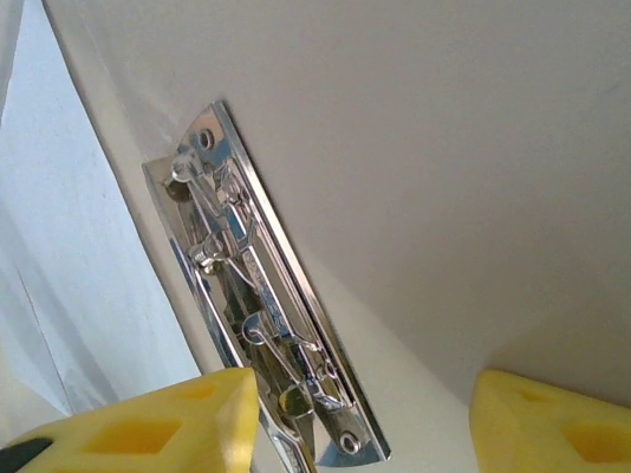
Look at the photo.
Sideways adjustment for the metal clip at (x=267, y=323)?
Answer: 2.7cm left
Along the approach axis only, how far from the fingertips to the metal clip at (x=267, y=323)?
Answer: About 3.0cm
